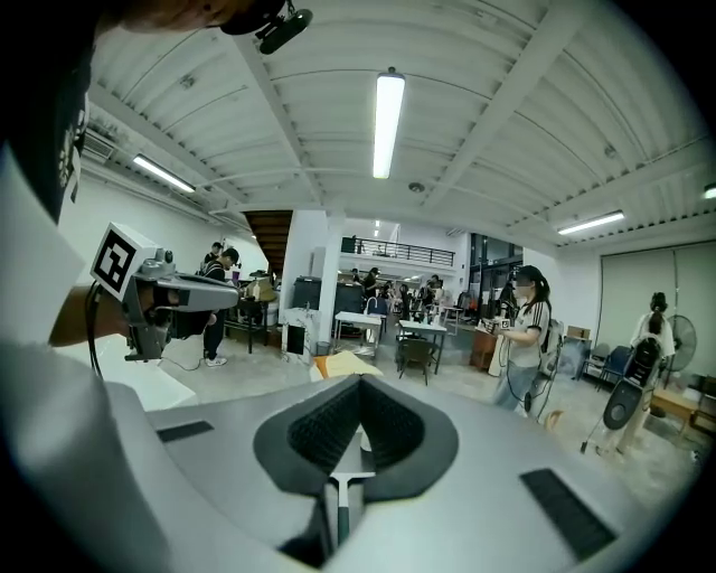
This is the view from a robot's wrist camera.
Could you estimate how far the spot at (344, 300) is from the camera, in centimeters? 313.4 centimeters
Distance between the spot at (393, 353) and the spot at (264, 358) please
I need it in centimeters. 224.4 centimeters
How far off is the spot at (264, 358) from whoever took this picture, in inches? 93.2 inches
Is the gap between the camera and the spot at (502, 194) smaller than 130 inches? yes
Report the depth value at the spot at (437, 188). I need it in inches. 83.9 inches
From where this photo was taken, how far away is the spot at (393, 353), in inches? 119.7 inches
